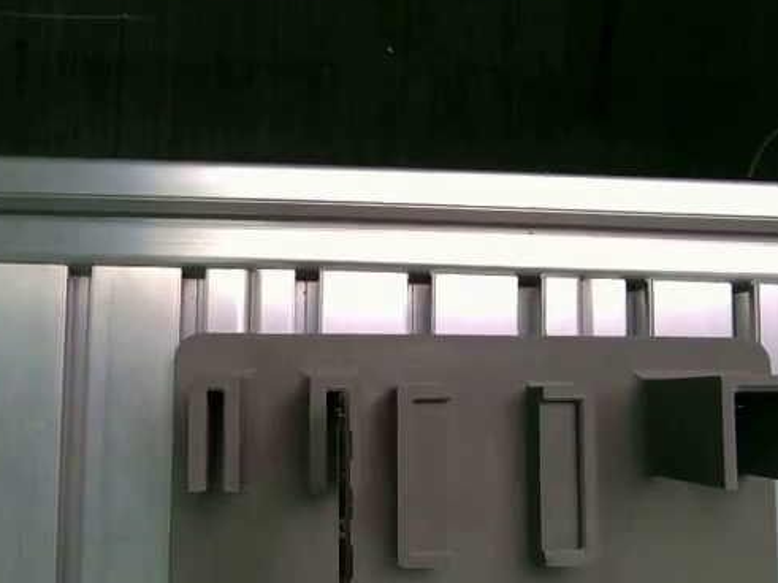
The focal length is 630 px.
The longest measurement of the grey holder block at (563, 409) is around 5.8 centimeters.
